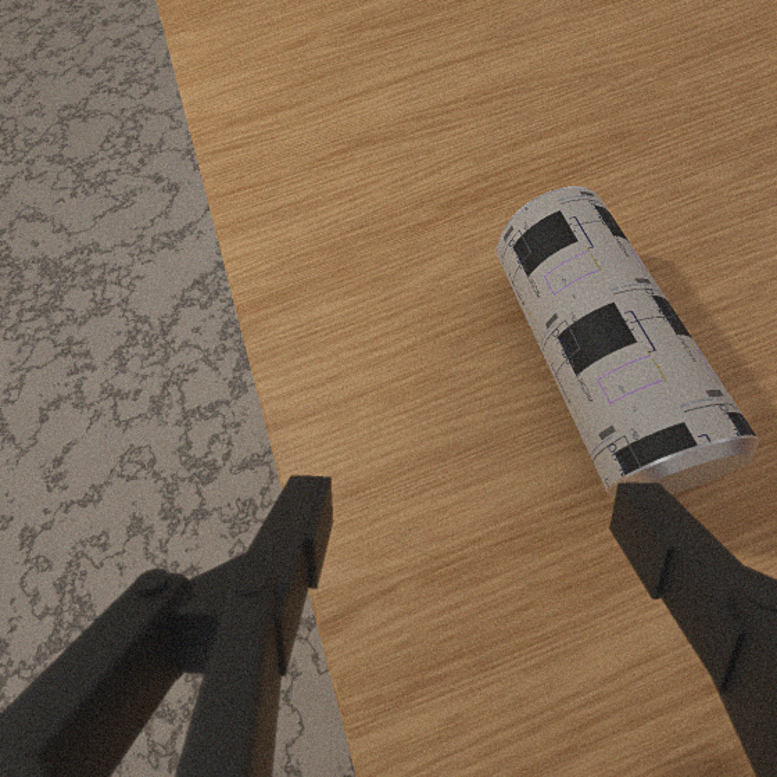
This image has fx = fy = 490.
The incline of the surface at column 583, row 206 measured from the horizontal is 14 degrees.
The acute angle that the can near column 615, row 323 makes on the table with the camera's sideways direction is 77 degrees.
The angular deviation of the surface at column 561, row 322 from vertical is 35 degrees.
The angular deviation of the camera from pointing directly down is 28 degrees.
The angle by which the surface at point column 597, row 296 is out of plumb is 72 degrees.
